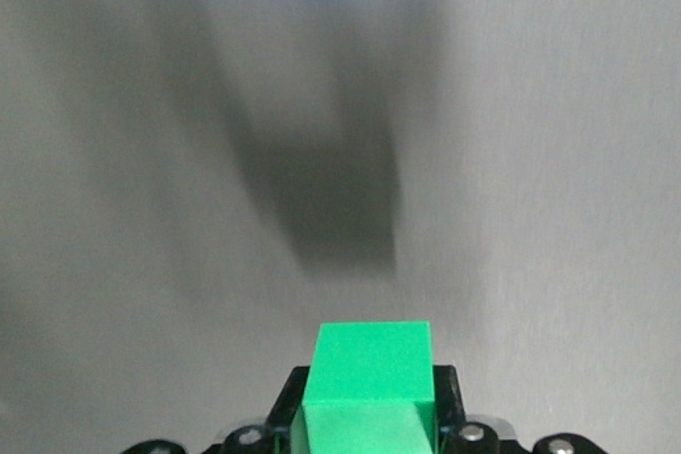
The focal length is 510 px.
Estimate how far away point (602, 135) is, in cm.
17.0
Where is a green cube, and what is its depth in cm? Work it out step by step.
Pixel: (369, 397)
Edges: (304, 408), (434, 404)
Apparent span = √((434 - 304)² + (408 - 404)²) = 130 px
Physical span ≈ 3.3 cm
Depth = focal length × physical span / apparent span = 510 × 3.3 / 130 = 12.9 cm
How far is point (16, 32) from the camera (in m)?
0.154
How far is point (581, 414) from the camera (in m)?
0.233
